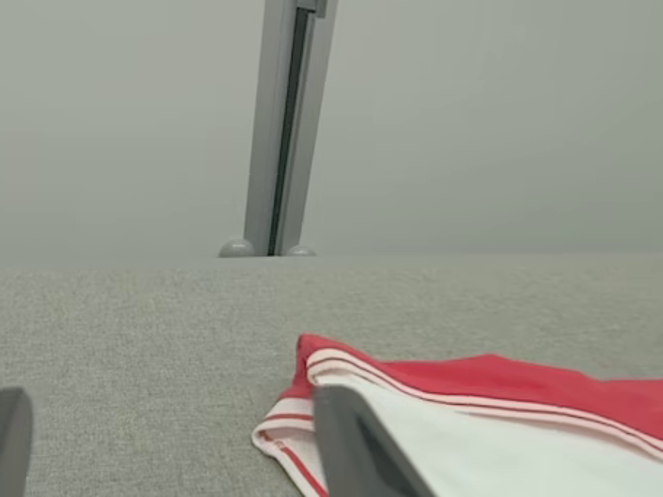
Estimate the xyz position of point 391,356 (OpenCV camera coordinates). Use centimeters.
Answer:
(2.7, 5.1, 34.4)

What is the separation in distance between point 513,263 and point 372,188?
1.040ft

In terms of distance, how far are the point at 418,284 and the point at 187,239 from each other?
15.27 inches

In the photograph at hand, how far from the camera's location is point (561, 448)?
28.0cm

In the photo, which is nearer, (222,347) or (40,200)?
(222,347)

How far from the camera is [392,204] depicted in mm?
806

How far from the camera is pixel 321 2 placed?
2.310ft

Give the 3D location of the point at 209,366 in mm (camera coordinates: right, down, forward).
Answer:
(-54, 52, 314)

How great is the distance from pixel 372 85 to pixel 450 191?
0.150m

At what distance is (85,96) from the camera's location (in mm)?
675

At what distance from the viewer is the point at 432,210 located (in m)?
0.821

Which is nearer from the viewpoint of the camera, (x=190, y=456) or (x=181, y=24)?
(x=190, y=456)

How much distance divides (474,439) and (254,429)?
0.271 feet

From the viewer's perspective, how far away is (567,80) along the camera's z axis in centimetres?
79.5

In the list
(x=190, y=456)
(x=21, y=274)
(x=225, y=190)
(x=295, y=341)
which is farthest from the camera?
(x=225, y=190)

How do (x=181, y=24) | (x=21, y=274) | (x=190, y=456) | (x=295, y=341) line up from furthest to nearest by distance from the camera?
(x=181, y=24), (x=21, y=274), (x=295, y=341), (x=190, y=456)

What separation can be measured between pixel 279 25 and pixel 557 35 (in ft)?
0.887

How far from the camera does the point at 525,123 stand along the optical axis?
2.639 ft

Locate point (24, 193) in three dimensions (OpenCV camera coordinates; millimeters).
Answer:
(-307, -59, 692)

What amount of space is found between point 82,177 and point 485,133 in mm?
413

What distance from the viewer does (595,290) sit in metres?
0.460

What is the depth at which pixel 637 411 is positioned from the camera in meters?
0.307

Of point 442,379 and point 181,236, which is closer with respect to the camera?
point 442,379
